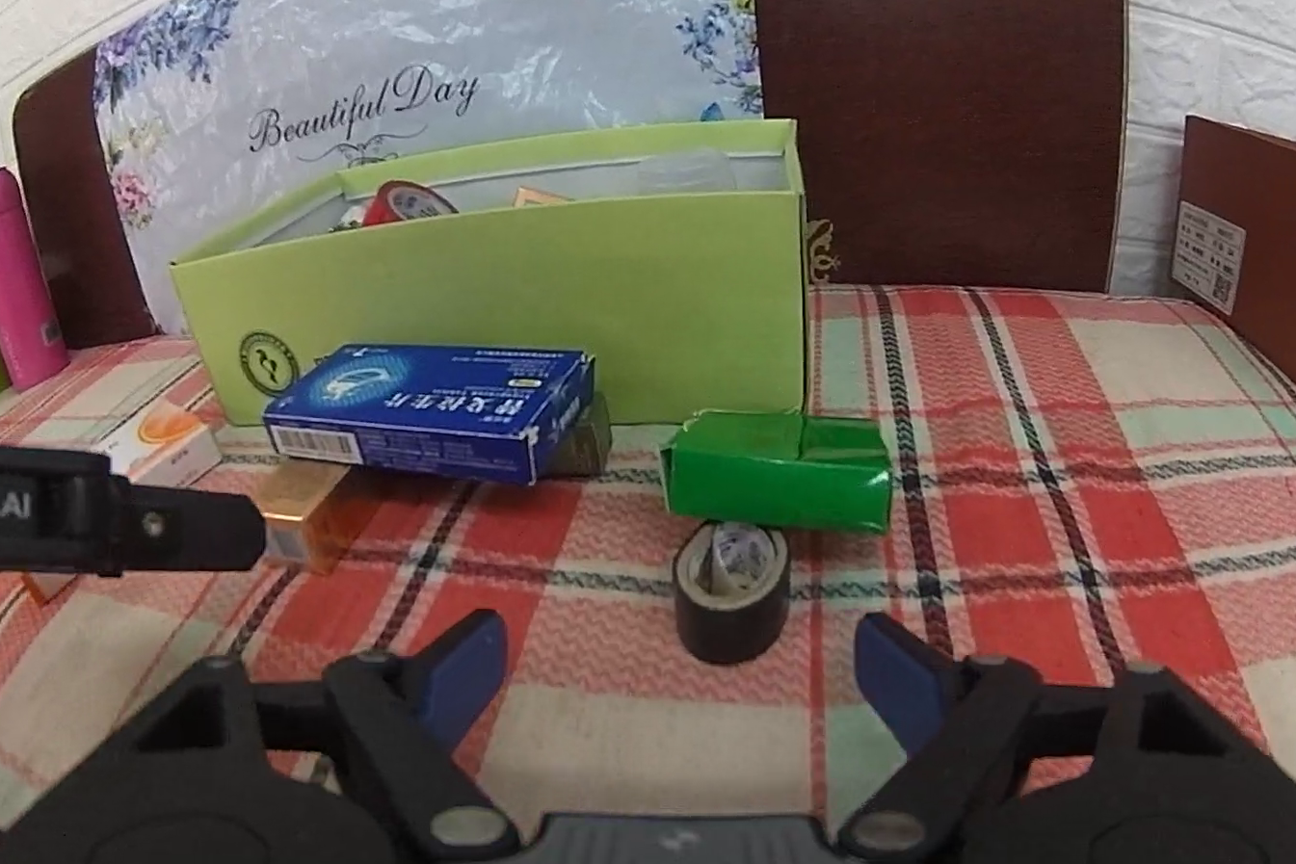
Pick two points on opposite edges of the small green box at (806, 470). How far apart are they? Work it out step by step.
Physical size: about 6.3 cm
Endpoints: (661, 462), (892, 475)
Size in the image = sqrt((892 - 661)^2 + (475 - 462)^2) = 231 px
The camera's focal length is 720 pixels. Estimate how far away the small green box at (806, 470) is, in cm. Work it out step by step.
Depth = focal length * physical size / size in the image = 720 * 6.3 / 231 = 19.6 cm
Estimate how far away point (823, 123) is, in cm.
34.7
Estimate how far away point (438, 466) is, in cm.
21.3
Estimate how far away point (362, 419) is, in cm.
21.4
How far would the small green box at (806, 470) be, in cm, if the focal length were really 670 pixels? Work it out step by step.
Depth = focal length * physical size / size in the image = 670 * 6.3 / 231 = 18.3 cm
